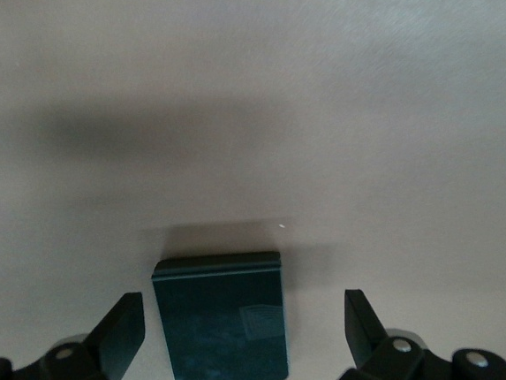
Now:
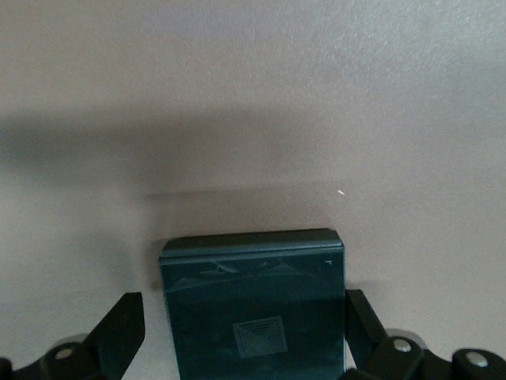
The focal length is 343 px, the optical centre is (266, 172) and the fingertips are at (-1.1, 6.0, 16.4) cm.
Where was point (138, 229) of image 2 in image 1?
[136, 251]
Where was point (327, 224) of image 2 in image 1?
[274, 248]
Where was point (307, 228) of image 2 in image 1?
[259, 251]
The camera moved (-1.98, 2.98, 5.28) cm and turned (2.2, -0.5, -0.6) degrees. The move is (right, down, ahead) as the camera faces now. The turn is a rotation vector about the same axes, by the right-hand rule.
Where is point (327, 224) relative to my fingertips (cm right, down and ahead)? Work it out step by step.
In image 1: (274, 248)
Lens distortion: small
Without the rotation = (274, 248) rotated by (-2.2, 0.5, 0.6) degrees = (276, 262)
Disparity in x = 276 - 327 = -51 px
Pixels from centre = 276 - 266 = 10 px
Depth = (focal length × move right - pixels from centre × move ahead) / disparity = (343 × (-1.98) - 10 × 5.28) / (-51) = (-679.14 - 52.8) / (-51) = -731.94 / (-51) = 14.4 cm
Right of the camera = (x - centre x) × depth / focal length = (327 - 266) × 14.4 / 343 = 2.6 cm
Down from the camera = (y - centre y) × depth / focal length = (224 - 172) × 14.4 / 343 = 2.2 cm
From the fingertips = (right, down, depth) - fingertips = (2.6, 2.2, 14.4) - (-1.1, 6.0, 16.4) = (3.7, -3.8, -2.0) cm
Would closing now pinch that exact spot? no
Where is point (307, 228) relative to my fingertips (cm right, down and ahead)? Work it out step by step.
In image 1: (259, 251)
Lens distortion: small
Without the rotation = (259, 251) rotated by (-2.2, 0.5, 0.6) degrees = (261, 265)
Disparity in x = 261 - 307 = -46 px
Pixels from centre = 261 - 266 = -5 px
Depth = (focal length × move right - pixels from centre × move ahead) / disparity = (343 × (-1.98) - (-5) × 5.28) / (-46) = (-679.14 - (-26.4)) / (-46) = -652.74 / (-46) = 14.2 cm
Right of the camera = (x - centre x) × depth / focal length = (307 - 266) × 14.2 / 343 = 1.7 cm
Down from the camera = (y - centre y) × depth / focal length = (228 - 172) × 14.2 / 343 = 2.3 cm
From the fingertips = (right, down, depth) - fingertips = (1.7, 2.3, 14.2) - (-1.1, 6.0, 16.4) = (2.8, -3.7, -2.2) cm
Would closing now pinch that exact spot? no
